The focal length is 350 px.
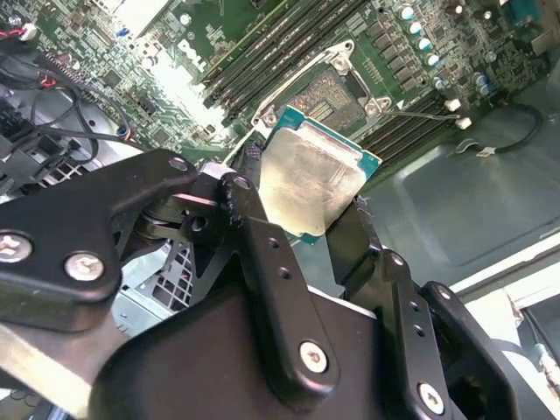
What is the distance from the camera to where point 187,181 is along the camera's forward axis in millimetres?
100

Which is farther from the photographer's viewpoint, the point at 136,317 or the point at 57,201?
the point at 136,317

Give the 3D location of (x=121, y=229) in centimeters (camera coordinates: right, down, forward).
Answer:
(-3.7, 0.5, 8.2)

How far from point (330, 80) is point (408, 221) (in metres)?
0.13

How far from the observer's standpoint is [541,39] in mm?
238

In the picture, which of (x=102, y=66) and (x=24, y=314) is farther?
(x=102, y=66)

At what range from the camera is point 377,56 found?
0.27 m

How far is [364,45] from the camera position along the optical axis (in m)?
0.26

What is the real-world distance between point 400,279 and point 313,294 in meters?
0.03

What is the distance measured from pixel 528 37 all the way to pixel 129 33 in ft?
0.96

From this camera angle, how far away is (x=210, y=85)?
0.906 ft

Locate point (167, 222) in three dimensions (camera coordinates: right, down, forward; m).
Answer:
(-0.033, 0.004, 0.102)

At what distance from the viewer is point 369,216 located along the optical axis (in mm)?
142

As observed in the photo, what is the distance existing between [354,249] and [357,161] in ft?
0.12

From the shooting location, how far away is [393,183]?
0.32m

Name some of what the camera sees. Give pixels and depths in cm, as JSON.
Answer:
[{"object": "cpu", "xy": [311, 175], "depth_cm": 14.0}, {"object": "lever", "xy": [420, 114], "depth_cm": 29.0}]

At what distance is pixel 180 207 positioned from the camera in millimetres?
101
